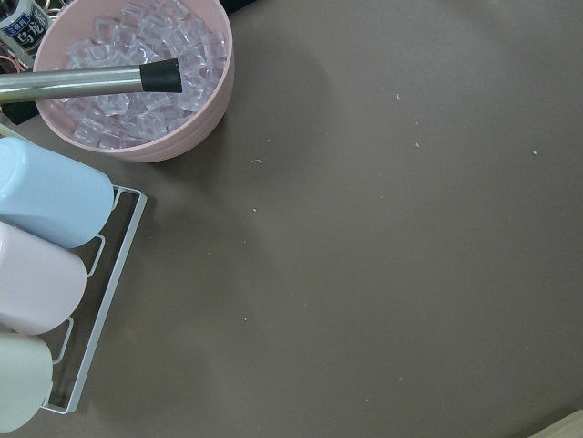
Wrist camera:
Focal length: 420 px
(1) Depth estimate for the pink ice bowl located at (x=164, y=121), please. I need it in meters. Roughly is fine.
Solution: Maybe 0.43 meters.
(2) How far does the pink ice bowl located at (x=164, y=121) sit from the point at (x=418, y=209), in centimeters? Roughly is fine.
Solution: Best guess: 27 centimeters.
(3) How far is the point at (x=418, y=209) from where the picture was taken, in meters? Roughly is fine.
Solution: I'd say 0.42 meters.
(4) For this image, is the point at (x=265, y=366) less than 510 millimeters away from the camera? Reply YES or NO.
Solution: YES
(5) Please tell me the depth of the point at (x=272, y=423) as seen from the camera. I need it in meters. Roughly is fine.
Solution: About 0.38 meters.
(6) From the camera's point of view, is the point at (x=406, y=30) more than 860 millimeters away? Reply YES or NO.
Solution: NO
